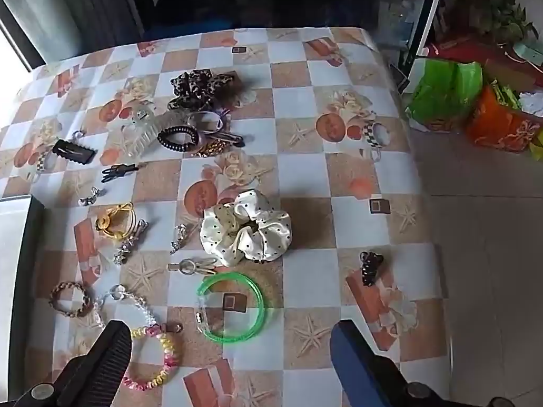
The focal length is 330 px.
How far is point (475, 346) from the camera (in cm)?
75.8
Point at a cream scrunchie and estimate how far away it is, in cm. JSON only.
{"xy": [227, 235], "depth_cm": 34.9}
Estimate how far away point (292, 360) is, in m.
0.32
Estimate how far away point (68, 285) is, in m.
0.37
